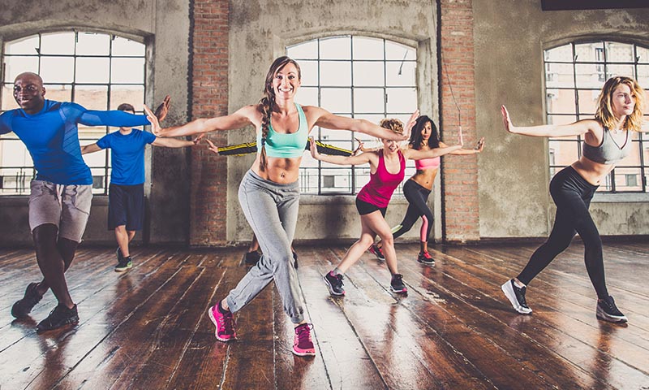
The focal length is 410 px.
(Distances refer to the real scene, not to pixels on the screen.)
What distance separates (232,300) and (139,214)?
2.86 metres

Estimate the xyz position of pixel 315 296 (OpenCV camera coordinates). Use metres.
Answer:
(-0.07, 0.75, 3.06)

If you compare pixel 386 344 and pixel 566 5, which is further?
pixel 566 5

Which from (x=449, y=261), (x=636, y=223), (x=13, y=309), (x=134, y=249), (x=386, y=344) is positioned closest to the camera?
(x=386, y=344)

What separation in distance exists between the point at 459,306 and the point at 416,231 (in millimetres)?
3671

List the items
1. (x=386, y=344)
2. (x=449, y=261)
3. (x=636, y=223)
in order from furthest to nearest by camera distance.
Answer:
1. (x=636, y=223)
2. (x=449, y=261)
3. (x=386, y=344)

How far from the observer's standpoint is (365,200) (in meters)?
3.28

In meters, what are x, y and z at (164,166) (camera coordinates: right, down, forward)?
(-2.36, -0.41, 6.09)

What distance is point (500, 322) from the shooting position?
2.41 meters

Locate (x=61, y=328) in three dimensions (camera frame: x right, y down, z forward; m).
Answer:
(-1.47, 0.75, 2.31)

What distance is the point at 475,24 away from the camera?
6.55 meters

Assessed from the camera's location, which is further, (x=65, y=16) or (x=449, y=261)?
(x=65, y=16)

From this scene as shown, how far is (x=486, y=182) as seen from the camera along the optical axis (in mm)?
6422

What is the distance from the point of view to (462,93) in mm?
6422

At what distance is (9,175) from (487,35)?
7.71 m

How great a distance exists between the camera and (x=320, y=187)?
21.7 ft

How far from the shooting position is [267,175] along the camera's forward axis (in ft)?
6.98

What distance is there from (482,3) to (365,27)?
75.6 inches

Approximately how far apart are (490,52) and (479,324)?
5429mm

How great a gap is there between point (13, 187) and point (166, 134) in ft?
18.2

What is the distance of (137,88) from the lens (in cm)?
645

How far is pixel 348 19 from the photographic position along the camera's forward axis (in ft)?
21.0

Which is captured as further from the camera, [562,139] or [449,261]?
[562,139]
